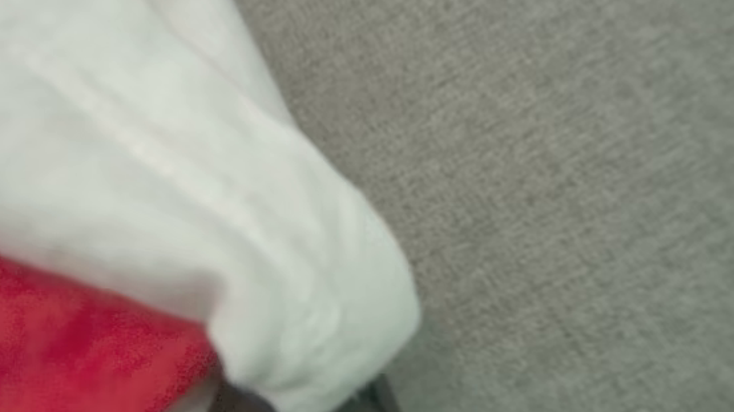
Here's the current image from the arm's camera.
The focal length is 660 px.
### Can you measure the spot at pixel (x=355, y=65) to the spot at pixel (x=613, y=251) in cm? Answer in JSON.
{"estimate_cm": 5.8}

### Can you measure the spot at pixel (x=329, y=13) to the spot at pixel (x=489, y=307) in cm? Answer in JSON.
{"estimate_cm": 7.0}

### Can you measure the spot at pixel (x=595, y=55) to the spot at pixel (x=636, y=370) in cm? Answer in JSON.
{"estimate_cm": 5.5}

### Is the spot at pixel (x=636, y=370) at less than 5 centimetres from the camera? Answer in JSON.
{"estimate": false}

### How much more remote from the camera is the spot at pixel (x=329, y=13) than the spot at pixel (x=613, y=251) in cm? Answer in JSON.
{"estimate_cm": 3.0}

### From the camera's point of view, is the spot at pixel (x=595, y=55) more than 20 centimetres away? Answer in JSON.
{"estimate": false}

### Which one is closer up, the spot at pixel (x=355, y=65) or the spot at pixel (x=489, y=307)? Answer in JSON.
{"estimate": "spot at pixel (x=489, y=307)"}

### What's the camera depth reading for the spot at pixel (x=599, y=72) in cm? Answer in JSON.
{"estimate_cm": 12.1}

